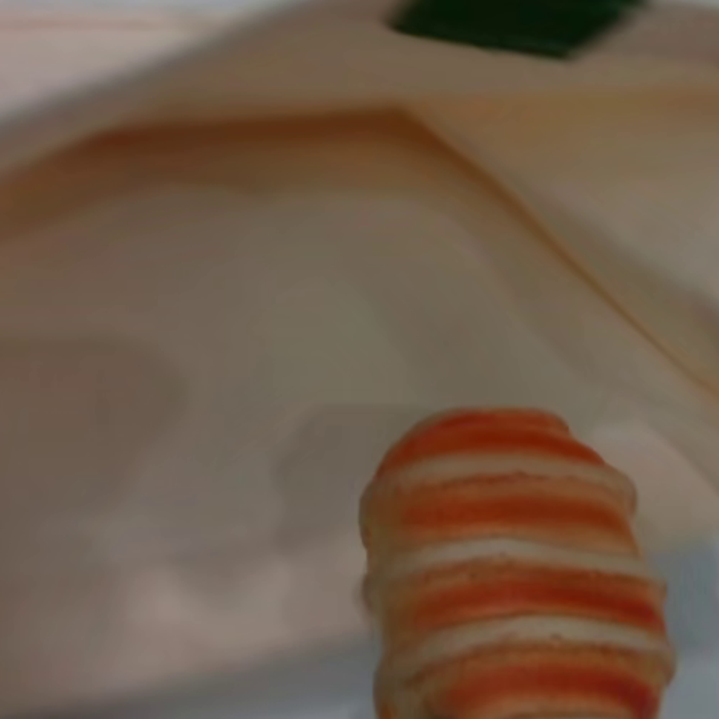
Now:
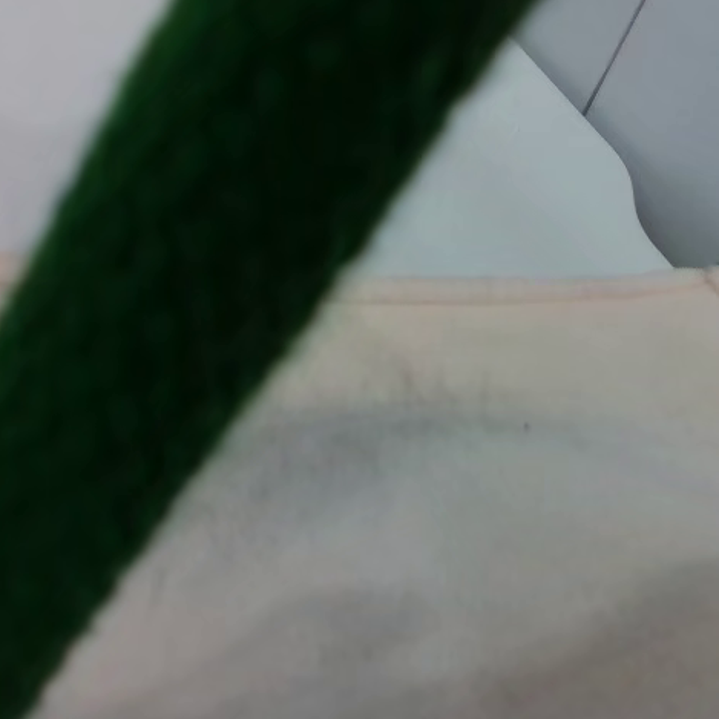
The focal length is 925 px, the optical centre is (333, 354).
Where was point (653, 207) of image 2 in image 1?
out of view
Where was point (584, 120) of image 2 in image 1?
out of view
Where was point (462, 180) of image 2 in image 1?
out of view
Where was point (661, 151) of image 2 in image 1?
out of view
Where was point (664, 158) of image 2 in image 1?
out of view
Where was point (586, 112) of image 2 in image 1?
out of view
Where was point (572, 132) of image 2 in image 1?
out of view
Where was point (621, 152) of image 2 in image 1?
out of view
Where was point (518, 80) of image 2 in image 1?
out of view
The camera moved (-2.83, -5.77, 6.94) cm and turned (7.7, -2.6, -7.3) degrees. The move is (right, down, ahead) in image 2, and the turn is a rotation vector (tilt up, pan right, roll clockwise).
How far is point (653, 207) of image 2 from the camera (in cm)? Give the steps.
Same point in image 1: out of view, so can't triangulate
Estimated depth ≈ 47.5 cm
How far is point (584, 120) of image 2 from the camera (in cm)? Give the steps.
Same point in image 1: out of view, so can't triangulate
Estimated depth ≈ 48.3 cm
